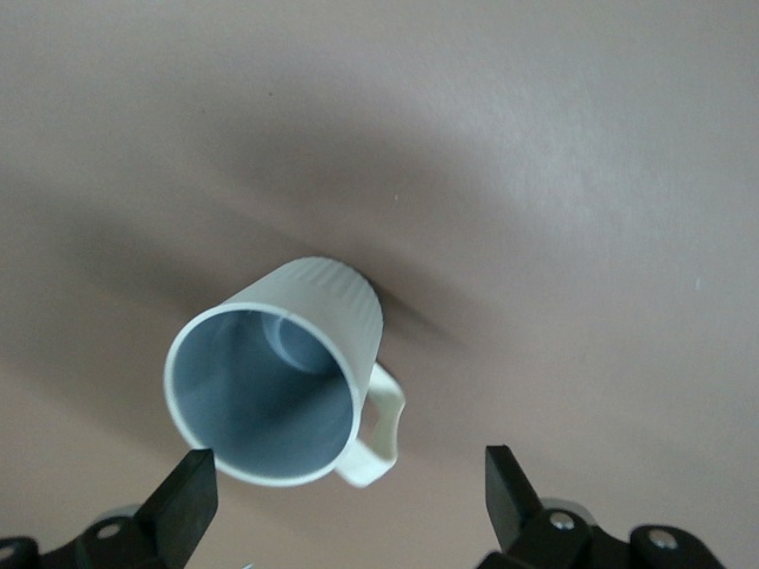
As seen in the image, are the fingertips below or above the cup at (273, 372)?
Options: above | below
below
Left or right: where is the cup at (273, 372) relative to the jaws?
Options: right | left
left
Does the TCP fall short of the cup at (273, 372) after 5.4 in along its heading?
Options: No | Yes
No
